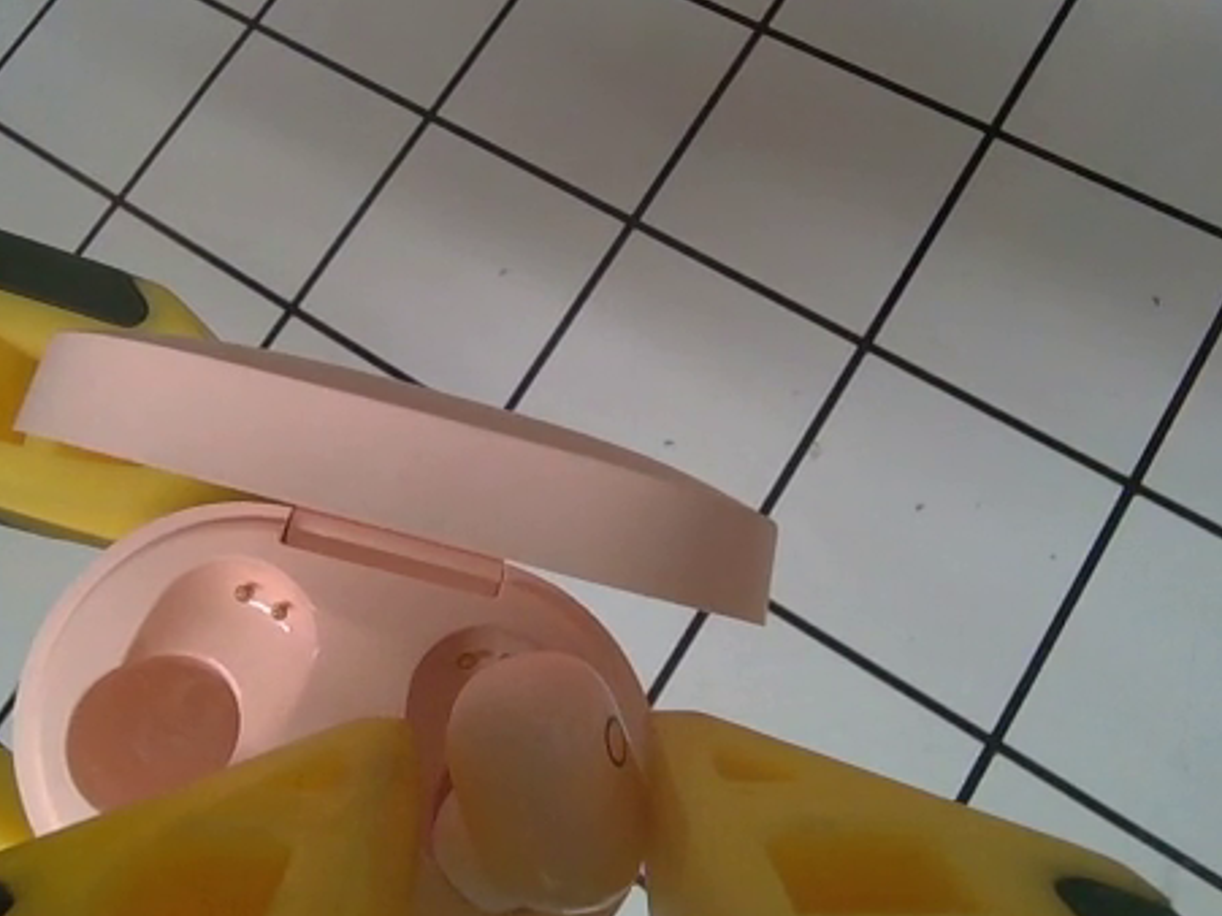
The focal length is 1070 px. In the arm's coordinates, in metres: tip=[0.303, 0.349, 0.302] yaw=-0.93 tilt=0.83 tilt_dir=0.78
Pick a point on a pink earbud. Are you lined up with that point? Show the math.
Pink earbud: pixel (529, 765)
Where the gripper would land if it went straight down: (524, 772)
Offset right in the picture: about 0.001 m
Offset up in the picture: about 0.001 m
Picture right, in the arm's axes = (cos(yaw), sin(yaw)) = (cos(-0.93), sin(-0.93)) = (0.598, -0.802)
Picture up, in the arm's axes = (-sin(yaw), cos(yaw)) = (0.802, 0.598)
Move = offset right * picture right + offset up * picture up = 0.001 * (0.598, -0.802) + 0.001 * (0.802, 0.598) = (0.001, 0.000) m
Goal = tip + move = (0.303, 0.349) + (0.001, 0.000) = (0.304, 0.349) m
Length of the move = sqrt(0.001^2 + 0.000^2) = 0.001 m
Lined up (within 0.02 m)? 0.001 < 0.02, so yes
